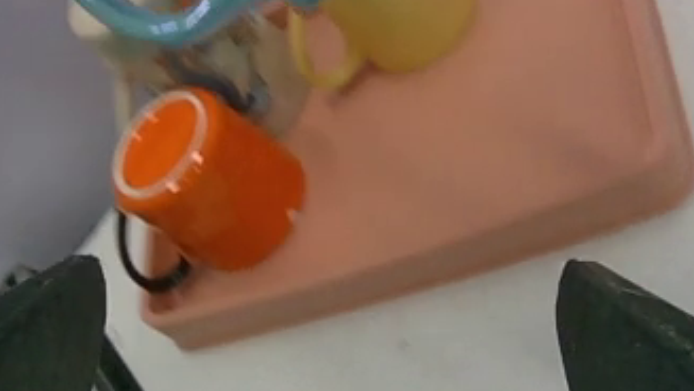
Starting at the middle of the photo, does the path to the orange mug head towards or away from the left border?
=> towards
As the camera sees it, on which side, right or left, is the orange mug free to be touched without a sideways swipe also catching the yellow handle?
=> left
